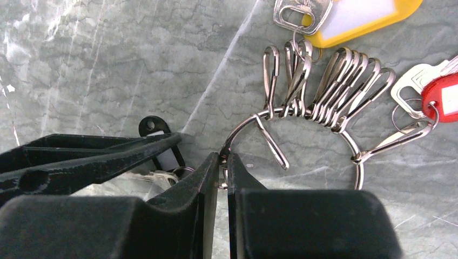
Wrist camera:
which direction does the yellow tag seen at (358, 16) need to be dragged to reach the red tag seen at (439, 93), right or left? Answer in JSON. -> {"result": "right"}
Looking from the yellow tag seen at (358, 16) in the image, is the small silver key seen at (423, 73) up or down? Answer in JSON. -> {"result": "down"}
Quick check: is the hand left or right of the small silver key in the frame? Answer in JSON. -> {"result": "left"}
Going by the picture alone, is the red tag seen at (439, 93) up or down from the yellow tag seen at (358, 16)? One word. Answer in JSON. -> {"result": "down"}
